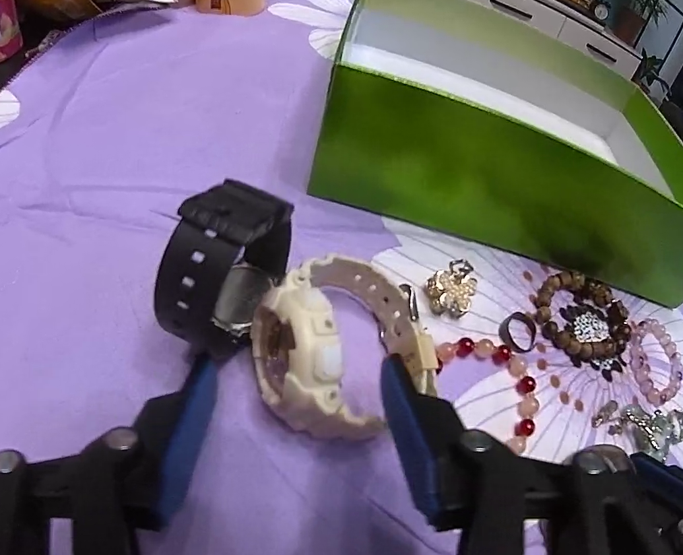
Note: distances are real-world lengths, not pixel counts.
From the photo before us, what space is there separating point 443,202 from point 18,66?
0.338 m

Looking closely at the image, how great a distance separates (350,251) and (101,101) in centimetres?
18.3

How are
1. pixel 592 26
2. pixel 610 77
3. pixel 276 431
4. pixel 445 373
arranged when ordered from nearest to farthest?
pixel 276 431, pixel 445 373, pixel 610 77, pixel 592 26

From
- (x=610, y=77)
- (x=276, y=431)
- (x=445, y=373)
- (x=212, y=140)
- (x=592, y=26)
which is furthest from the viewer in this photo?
(x=592, y=26)

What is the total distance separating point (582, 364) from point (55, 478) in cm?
21.6

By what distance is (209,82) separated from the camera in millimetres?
234

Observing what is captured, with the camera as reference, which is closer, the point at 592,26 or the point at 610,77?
the point at 610,77

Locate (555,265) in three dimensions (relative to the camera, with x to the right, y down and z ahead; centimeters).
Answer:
(12.2, -0.5, 20.7)

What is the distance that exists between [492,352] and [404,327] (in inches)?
1.83

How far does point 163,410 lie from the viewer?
86 millimetres

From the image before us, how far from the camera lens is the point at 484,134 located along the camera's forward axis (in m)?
0.150

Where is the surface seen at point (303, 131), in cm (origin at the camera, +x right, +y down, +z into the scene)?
(-2.1, -8.4, 22.3)

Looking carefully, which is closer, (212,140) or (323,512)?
(323,512)

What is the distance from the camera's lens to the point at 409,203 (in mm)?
188

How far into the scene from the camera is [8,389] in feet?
0.357

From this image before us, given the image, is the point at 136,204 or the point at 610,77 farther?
the point at 610,77

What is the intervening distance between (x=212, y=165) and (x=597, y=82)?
34.2cm

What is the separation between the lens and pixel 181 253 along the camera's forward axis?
0.095 metres

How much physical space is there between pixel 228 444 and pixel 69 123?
203mm

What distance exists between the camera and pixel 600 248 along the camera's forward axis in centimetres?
19.0

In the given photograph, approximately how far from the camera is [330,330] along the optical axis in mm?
113

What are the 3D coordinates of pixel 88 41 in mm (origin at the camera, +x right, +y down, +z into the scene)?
(-202, -193, 242)

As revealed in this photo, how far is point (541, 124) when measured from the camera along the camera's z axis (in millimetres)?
306
